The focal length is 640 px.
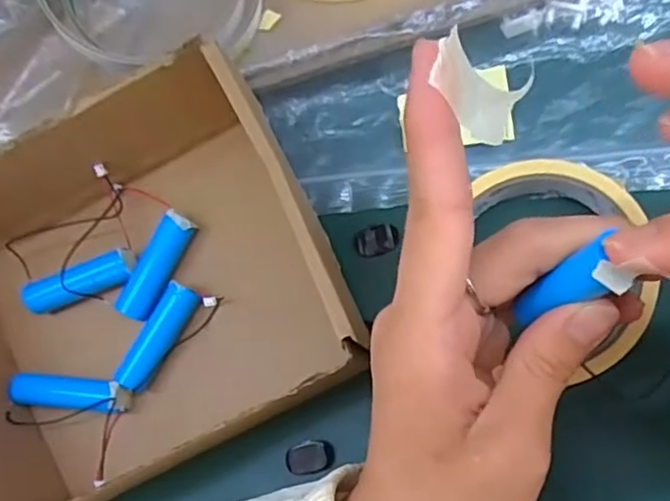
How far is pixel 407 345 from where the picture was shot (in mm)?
165

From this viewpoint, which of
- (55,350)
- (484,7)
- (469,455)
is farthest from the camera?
(55,350)

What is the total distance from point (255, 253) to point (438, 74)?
0.511ft

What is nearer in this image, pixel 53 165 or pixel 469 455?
pixel 469 455

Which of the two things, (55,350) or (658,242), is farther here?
(55,350)

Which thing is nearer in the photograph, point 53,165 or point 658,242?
point 658,242

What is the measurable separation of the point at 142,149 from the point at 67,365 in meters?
0.113

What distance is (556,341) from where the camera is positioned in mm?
172

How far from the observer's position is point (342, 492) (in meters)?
0.202

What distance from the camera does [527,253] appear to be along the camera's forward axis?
0.174 meters

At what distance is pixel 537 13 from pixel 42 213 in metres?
0.240

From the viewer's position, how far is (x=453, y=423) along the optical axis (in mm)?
165

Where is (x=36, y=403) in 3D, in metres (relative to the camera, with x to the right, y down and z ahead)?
(-0.132, 0.071, 0.297)

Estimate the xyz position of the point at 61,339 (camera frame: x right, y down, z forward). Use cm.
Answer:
(-13.3, 4.7, 32.9)

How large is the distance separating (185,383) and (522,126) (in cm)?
18.7

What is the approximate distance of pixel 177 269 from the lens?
0.299 meters

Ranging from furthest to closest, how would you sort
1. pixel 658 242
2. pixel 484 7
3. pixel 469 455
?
pixel 484 7
pixel 469 455
pixel 658 242

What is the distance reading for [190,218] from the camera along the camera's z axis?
308 mm

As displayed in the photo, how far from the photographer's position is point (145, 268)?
294mm

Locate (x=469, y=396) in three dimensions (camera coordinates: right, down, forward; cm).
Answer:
(3.8, 4.1, 17.1)

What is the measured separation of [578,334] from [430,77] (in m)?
0.079

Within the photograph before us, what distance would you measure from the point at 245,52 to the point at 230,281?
0.340 feet

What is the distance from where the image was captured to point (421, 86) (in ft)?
0.517
